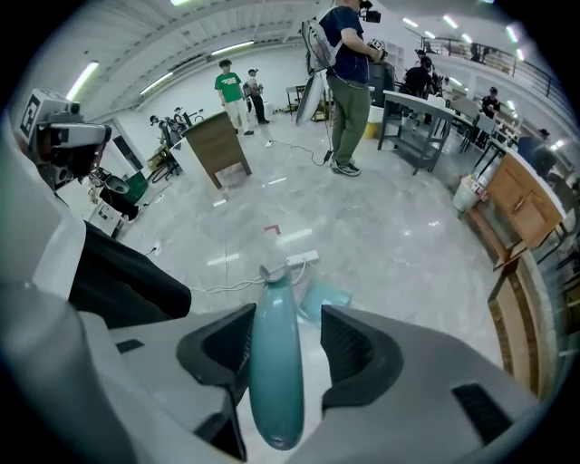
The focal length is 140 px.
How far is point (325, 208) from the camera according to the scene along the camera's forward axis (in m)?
1.016

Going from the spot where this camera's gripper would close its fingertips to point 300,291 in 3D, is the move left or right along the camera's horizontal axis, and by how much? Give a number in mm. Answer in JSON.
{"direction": "right", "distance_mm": 62}

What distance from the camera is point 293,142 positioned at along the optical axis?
1872mm

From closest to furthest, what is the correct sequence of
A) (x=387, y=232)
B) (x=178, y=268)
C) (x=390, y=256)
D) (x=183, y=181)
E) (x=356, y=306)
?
(x=356, y=306) → (x=390, y=256) → (x=387, y=232) → (x=178, y=268) → (x=183, y=181)

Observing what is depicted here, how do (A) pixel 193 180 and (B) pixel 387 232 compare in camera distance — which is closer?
(B) pixel 387 232

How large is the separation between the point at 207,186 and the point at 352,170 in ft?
5.726

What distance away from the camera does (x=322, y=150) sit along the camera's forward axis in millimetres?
1573

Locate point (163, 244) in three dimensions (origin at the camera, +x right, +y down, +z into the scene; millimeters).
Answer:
(-1361, 57, 1163)

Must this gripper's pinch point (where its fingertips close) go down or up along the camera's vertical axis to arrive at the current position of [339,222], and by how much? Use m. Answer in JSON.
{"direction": "up", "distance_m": 0.168}

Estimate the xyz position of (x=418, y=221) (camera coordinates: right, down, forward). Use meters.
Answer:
(0.966, -0.131, 0.811)

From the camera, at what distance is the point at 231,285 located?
811 millimetres

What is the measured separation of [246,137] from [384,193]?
3033mm

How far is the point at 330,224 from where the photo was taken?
36.76 inches

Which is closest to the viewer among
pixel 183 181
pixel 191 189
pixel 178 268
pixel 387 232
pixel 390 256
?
pixel 390 256

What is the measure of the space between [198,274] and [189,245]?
34.9 cm

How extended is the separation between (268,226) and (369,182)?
3.245 ft

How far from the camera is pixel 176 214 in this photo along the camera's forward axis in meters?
1.410

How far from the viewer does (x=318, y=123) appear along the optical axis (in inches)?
92.54

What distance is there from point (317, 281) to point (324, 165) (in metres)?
1.228

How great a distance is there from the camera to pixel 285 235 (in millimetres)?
950

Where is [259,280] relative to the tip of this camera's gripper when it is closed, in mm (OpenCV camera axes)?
(-179, 200, 696)

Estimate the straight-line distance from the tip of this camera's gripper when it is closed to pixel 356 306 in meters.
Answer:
0.694

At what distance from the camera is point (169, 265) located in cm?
98.9

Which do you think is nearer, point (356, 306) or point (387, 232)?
point (356, 306)

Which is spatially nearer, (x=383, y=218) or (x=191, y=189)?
(x=383, y=218)

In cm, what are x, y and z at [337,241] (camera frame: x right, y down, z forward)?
(30.3, 1.7, 85.3)

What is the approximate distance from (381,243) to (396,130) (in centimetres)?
177.6
